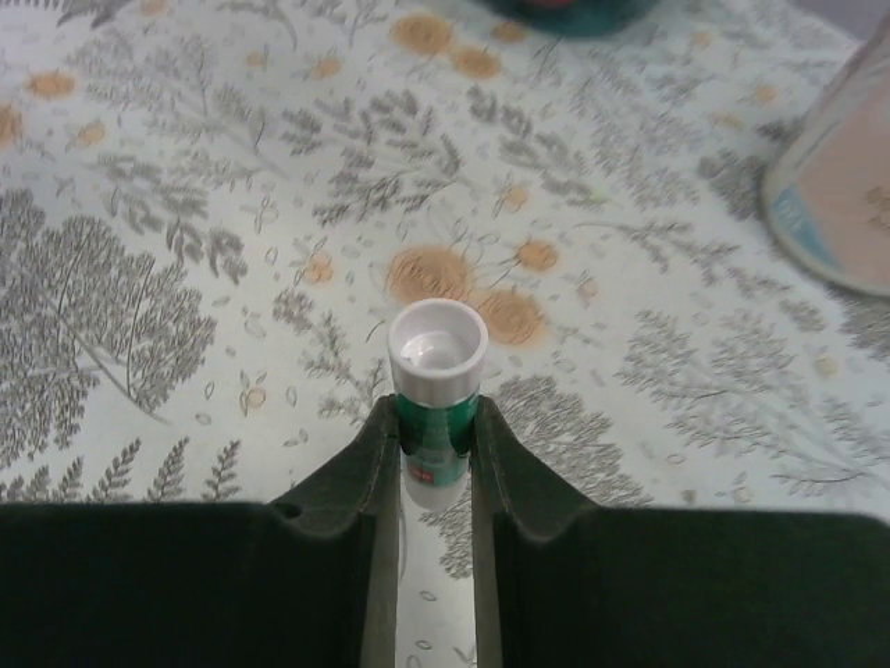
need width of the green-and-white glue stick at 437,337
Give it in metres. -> About 0.017 metres.
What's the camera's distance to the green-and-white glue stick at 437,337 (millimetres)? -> Depth: 113 millimetres.
